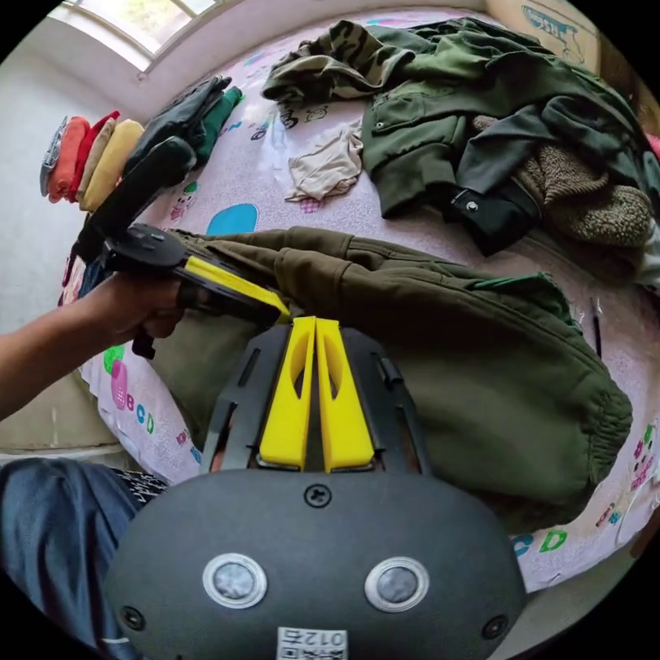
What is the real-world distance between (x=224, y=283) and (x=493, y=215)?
0.30 metres

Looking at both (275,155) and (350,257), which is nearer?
(350,257)

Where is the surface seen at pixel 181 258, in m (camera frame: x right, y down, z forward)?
(-0.131, -0.062, 0.168)

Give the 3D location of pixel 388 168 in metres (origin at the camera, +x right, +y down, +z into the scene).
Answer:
(0.092, -0.240, 0.285)

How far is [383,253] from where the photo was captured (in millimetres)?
271

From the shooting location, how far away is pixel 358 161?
1.102ft

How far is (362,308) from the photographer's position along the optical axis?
24.8 cm

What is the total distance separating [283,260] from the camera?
0.850ft

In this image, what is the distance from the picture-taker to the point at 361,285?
0.761 feet

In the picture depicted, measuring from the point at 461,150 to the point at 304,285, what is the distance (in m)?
0.29

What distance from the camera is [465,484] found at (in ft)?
0.57

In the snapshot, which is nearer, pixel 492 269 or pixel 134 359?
pixel 492 269

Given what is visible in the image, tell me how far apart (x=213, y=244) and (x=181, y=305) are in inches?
8.83

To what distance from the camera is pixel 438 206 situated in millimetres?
263

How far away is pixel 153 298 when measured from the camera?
153mm

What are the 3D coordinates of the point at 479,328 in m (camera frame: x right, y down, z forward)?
(0.147, 0.000, 0.199)

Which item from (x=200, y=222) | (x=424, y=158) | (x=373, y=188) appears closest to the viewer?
(x=424, y=158)

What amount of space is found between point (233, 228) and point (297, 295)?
0.923 feet

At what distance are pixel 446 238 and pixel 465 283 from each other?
120mm

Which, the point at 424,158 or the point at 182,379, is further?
the point at 182,379

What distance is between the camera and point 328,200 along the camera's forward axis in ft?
1.17

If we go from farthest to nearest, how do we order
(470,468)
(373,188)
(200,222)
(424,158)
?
(200,222) > (373,188) > (424,158) > (470,468)

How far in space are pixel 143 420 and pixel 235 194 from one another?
61.2 cm
